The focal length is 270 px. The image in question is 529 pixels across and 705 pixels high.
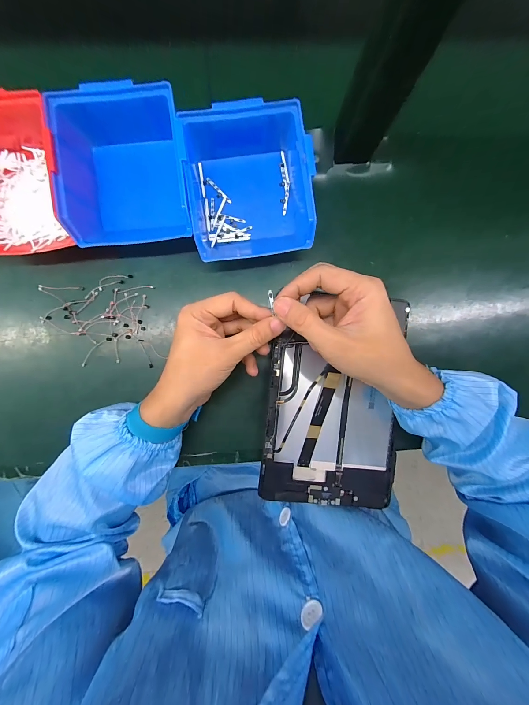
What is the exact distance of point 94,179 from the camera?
31.1 centimetres

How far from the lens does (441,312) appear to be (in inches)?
13.34

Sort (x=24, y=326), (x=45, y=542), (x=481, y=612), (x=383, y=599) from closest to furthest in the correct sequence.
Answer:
(x=481, y=612), (x=383, y=599), (x=45, y=542), (x=24, y=326)

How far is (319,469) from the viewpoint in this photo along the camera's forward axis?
31.0cm

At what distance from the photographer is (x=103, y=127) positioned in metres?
0.295

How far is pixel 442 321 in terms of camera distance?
0.337 metres

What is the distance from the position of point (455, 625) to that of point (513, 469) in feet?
0.453

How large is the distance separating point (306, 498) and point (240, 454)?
9.1 cm

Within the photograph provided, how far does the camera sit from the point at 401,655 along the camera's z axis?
0.645ft

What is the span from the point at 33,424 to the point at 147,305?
0.678ft

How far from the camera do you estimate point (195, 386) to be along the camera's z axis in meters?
0.235

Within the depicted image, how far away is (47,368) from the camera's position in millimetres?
324

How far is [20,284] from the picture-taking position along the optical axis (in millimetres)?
320

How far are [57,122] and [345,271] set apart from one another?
0.307 metres

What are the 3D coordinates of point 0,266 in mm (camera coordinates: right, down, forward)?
(-312, -102, 318)

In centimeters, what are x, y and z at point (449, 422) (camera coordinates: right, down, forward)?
(16.2, 6.1, 23.5)

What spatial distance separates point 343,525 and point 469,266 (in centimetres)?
34.7

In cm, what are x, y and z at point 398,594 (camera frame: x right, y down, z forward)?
(11.4, 20.6, 22.9)

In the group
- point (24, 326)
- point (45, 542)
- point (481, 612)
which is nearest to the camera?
point (481, 612)

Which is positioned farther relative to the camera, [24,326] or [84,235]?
[24,326]

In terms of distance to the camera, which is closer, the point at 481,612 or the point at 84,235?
the point at 481,612

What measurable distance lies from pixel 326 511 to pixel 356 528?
37 millimetres

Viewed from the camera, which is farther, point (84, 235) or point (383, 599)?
point (84, 235)
